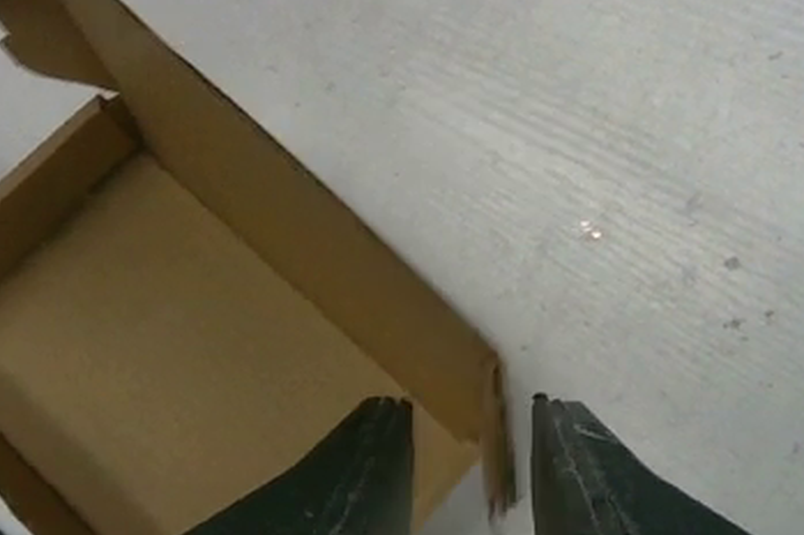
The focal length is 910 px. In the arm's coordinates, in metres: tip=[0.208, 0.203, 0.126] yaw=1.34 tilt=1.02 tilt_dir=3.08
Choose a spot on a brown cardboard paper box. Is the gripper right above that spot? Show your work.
Brown cardboard paper box: pixel (143, 326)
Where the gripper would land: (581, 377)
Error right in the image ≈ -0.115 m
Error up in the image ≈ 0.014 m
Image right, in the arm's axes = (cos(yaw), sin(yaw)) = (cos(1.34), sin(1.34)) = (0.229, 0.973)
Image up, in the arm's axes = (-sin(yaw), cos(yaw)) = (-0.973, 0.229)
Move = error right × image right + error up × image up = -0.115 × (0.229, 0.973) + 0.014 × (-0.973, 0.229) = (-0.040, -0.109) m
Goal = tip + move = (0.208, 0.203) + (-0.040, -0.109) = (0.168, 0.094) m
Distance to move = √((-0.040)² + (-0.109)²) = 0.116 m
Lined up (within 0.02 m)? 0.116 ≥ 0.02, so no
